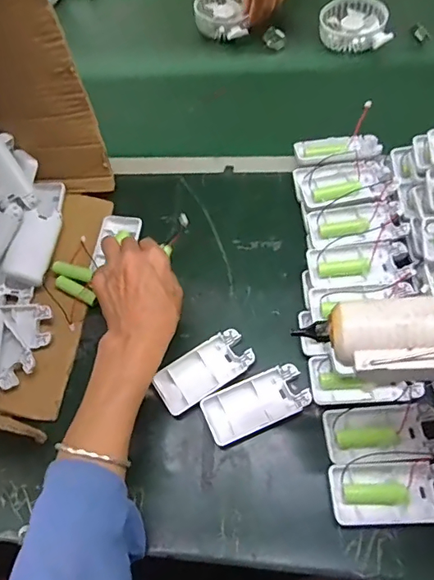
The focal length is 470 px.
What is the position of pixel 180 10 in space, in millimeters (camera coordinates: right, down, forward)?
(-61, -461, 781)

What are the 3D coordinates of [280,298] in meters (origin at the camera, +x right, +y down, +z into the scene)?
(0.065, 0.009, 0.485)

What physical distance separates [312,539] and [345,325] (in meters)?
0.209

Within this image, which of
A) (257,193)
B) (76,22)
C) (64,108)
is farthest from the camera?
(76,22)

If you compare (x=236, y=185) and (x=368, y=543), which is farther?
(x=236, y=185)

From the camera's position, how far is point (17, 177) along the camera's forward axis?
0.478 meters

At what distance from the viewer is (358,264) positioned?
0.466m

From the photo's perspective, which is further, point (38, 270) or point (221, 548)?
point (38, 270)

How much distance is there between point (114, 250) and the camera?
17.25 inches

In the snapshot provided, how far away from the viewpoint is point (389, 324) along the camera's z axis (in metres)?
0.273

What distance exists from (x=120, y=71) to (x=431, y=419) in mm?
630

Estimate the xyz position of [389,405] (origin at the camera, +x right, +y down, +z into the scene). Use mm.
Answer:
(148, 100, 413)

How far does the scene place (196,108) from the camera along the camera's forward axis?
701mm

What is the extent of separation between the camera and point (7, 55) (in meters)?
0.421

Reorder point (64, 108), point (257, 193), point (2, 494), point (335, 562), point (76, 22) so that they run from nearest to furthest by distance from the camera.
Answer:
point (335, 562) < point (2, 494) < point (64, 108) < point (257, 193) < point (76, 22)

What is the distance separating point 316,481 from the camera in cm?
40.2

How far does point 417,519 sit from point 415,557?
28 millimetres

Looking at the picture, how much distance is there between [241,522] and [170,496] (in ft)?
0.213

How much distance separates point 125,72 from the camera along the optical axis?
70.7cm

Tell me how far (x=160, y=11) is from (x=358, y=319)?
72.7 cm

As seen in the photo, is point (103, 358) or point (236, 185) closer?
point (103, 358)

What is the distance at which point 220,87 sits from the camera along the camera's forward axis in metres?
0.684

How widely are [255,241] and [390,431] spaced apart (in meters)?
0.235
